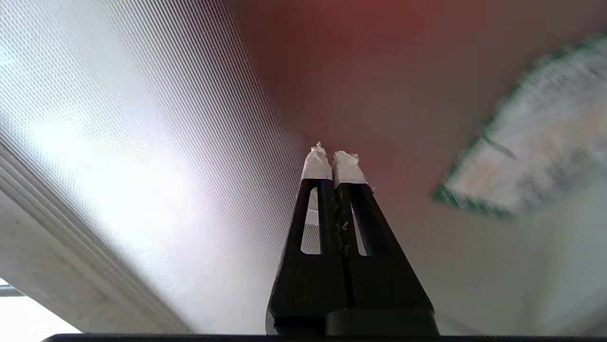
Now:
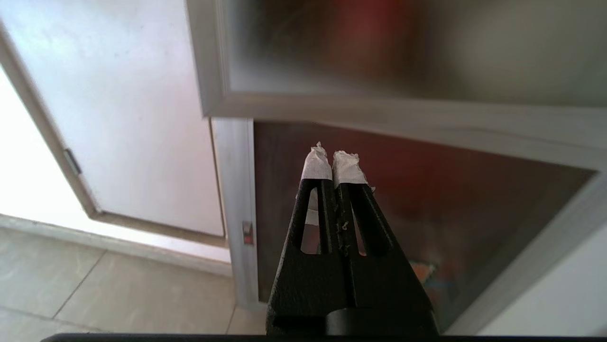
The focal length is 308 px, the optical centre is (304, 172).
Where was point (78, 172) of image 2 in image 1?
[177, 315]
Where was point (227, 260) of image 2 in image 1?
out of view
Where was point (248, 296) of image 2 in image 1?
out of view
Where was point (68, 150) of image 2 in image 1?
[166, 302]
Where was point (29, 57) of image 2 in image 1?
[125, 251]
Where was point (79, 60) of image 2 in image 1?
[160, 245]
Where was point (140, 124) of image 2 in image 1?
[216, 275]
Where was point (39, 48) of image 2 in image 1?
[131, 244]
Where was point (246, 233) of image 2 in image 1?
out of view
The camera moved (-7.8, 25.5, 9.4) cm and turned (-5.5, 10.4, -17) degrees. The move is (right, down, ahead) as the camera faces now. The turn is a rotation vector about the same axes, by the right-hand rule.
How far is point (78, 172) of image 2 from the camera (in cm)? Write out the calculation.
Match in image 1: (177, 315)
Lens distortion: small
With the camera's turn undone = (177, 315) rotated by (5.5, -10.4, 17) degrees = (76, 240)
Shift in y = 240 - 172 = 68 px
Pixels from centre = 240 - 172 = 68 px
Depth = (focal length * move down - pixels from centre * move ahead) / shift = (308 * 25.5 - 68 * 9.4) / 68 = (7854 - 639.2) / 68 = 7214.8 / 68 = 106.1 cm
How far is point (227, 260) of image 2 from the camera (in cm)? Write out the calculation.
Match in image 1: out of view, so can't triangulate
Depth: about 118.1 cm
